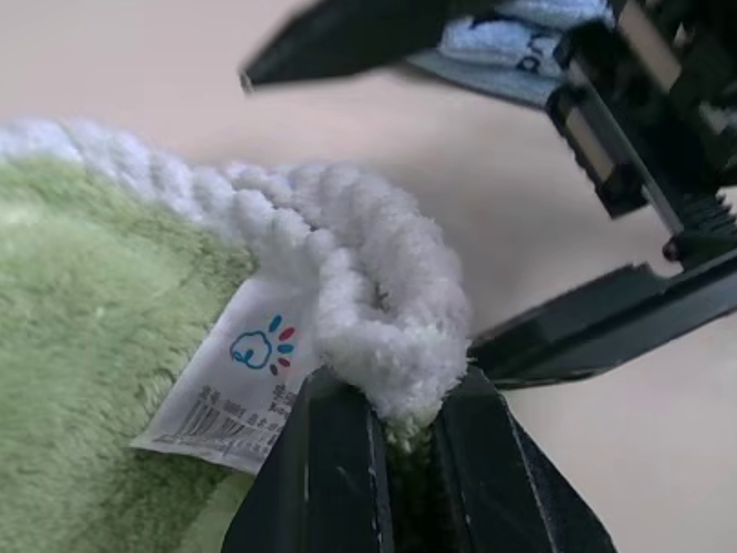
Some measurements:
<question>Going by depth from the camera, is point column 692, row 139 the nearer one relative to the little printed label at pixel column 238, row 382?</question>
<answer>No</answer>
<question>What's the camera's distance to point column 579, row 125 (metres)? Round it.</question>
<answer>0.17 metres</answer>
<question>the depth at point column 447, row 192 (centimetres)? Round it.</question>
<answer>25 centimetres</answer>
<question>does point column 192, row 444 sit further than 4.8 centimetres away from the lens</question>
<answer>Yes</answer>
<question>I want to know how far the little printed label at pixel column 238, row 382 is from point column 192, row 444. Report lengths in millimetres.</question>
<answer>13 millimetres</answer>
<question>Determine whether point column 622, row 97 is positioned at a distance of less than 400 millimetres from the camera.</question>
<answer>Yes</answer>
